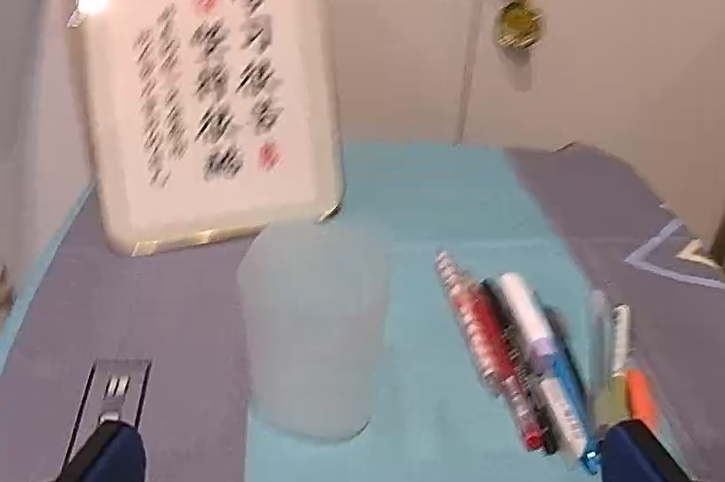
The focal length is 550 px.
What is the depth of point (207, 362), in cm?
32.0
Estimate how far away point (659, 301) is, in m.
0.399
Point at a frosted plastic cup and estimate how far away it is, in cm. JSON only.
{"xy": [314, 285], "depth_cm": 27.4}
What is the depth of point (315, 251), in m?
0.272
